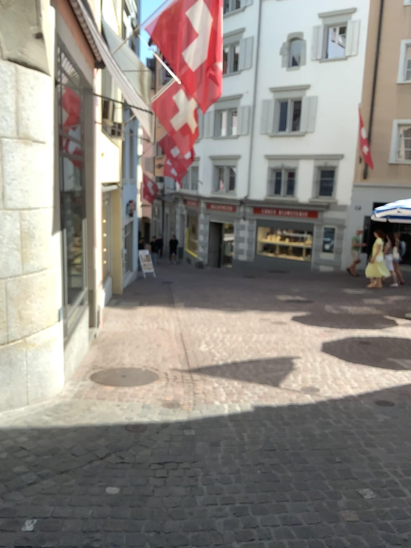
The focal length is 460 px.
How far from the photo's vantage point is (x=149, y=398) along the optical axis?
4152 mm

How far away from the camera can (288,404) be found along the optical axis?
4.11m

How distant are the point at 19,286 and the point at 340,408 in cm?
285

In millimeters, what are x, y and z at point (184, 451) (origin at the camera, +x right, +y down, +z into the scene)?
(-152, 1227, 3156)

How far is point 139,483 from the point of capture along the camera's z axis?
2727 mm

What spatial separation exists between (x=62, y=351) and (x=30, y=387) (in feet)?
1.82

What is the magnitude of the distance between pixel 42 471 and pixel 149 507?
756 millimetres

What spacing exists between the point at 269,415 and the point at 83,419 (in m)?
1.51

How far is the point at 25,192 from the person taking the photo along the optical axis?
3549 mm

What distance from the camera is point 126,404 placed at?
398 cm

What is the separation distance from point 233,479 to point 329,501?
57 cm

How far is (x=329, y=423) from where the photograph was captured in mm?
3672

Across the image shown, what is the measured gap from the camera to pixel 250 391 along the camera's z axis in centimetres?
442

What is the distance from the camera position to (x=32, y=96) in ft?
11.3

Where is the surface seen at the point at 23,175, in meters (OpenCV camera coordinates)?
(-1.39, -0.73, 3.49)

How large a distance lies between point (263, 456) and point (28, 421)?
175 centimetres

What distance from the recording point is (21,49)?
129 inches

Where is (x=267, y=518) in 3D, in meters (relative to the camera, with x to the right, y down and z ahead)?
(0.32, 1.29, 2.42)
